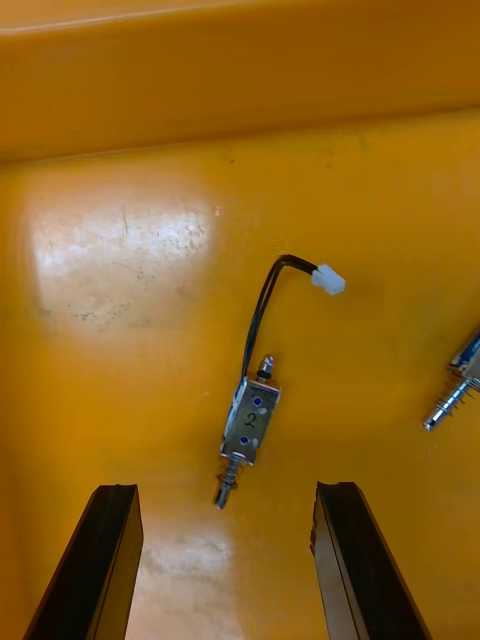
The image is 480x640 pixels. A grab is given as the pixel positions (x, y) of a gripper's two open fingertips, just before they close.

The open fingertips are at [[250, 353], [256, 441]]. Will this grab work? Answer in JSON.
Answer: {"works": false, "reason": "finger_hits_object"}

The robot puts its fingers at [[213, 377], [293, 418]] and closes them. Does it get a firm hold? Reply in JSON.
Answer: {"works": true}

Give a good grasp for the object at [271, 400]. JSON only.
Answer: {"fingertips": [[197, 409], [288, 442]]}

